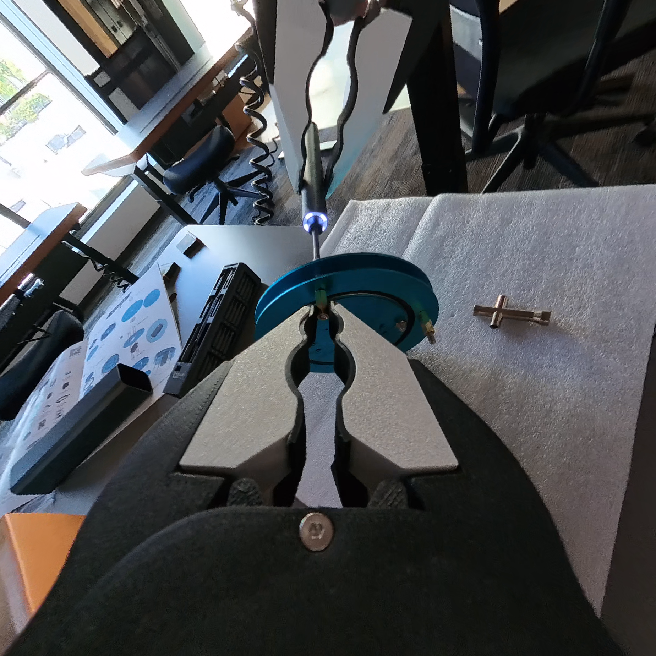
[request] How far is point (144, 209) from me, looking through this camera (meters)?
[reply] 2.826 meters
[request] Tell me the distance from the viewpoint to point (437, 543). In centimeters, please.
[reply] 4.8 centimeters
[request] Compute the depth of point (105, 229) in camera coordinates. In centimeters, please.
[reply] 262.3 centimeters
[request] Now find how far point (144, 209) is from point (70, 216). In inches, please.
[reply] 87.0 inches
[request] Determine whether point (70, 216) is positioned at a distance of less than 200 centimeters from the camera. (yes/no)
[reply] Yes
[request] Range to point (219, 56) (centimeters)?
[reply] 122.5 centimeters
